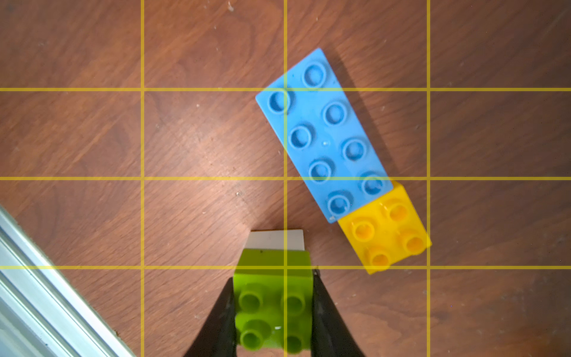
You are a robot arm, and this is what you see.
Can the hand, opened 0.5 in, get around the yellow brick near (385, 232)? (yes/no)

No.

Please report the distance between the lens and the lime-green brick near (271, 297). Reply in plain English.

From the lens, the lime-green brick near (271, 297) is about 3.1 in away.

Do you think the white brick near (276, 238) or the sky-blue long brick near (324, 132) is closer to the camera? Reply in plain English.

The white brick near (276, 238) and the sky-blue long brick near (324, 132) differ in depth, and the closer of them is the sky-blue long brick.

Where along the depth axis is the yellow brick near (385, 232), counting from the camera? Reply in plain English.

From the lens, the yellow brick near (385, 232) is about 3.5 in away.

